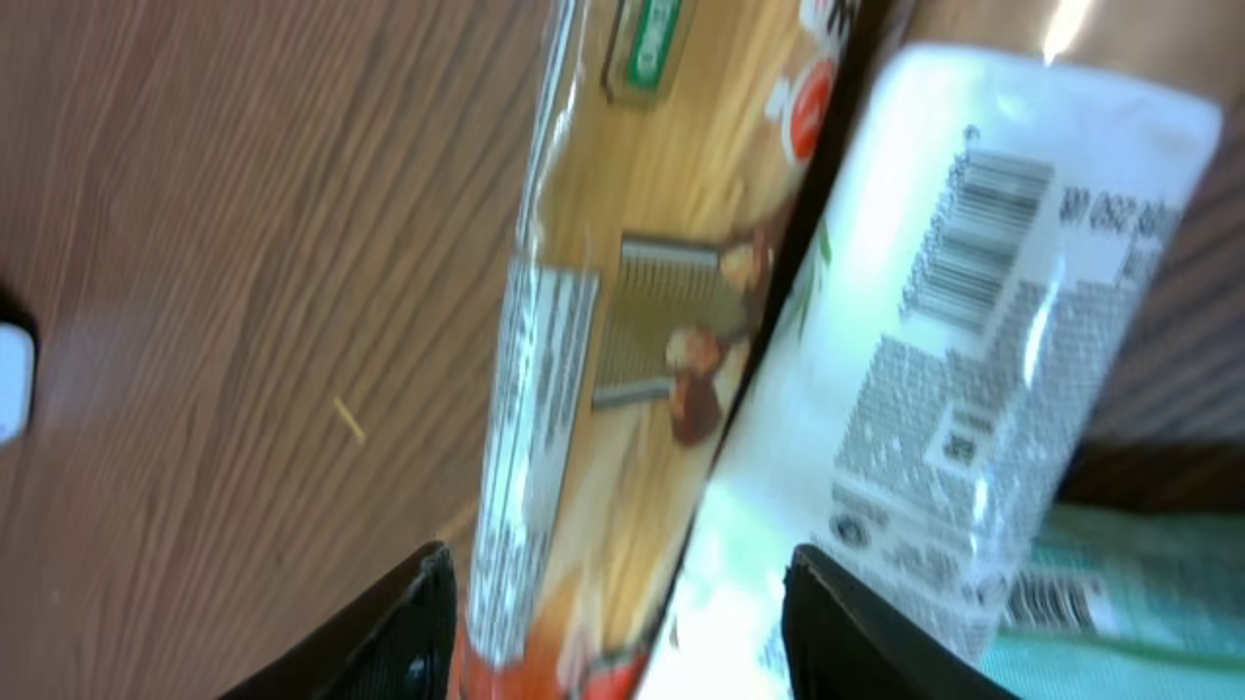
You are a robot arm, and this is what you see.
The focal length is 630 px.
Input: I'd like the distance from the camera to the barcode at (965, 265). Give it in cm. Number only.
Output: 10.1
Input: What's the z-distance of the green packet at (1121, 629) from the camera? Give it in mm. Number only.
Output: 116
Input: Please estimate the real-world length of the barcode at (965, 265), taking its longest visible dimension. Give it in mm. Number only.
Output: 27
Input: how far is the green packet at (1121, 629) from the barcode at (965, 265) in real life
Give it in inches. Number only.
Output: 3.0
